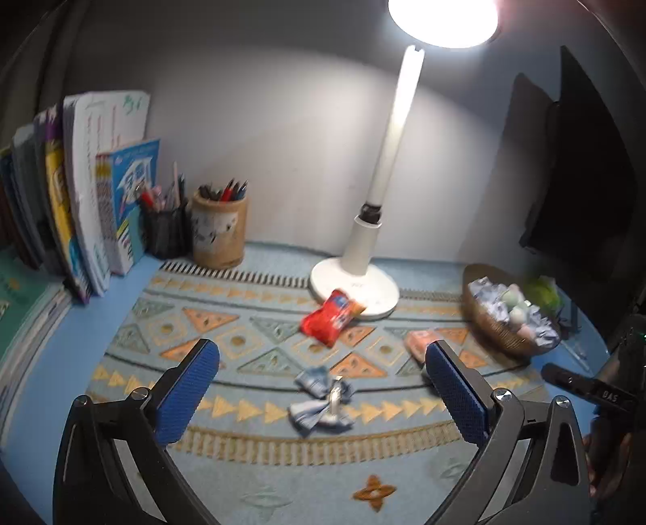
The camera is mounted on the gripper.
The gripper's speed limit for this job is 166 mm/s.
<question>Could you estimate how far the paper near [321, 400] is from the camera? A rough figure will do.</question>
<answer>around 25 cm</answer>
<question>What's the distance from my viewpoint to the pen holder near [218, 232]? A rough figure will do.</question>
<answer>around 36 cm</answer>
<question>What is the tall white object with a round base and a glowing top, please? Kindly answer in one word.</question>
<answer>Lamp</answer>
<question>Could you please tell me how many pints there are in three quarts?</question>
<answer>Six pints</answer>
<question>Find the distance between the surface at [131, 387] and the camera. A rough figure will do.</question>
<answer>around 19 cm</answer>
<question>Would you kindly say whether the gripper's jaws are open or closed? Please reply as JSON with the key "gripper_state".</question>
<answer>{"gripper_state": "open"}</answer>
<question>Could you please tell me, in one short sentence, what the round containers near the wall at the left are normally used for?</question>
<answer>They are normally used for holding pens and pencils.</answer>
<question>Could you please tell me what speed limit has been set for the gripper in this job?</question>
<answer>166 mm/s</answer>
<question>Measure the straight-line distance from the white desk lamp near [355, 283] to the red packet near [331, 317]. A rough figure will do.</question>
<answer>around 11 cm</answer>
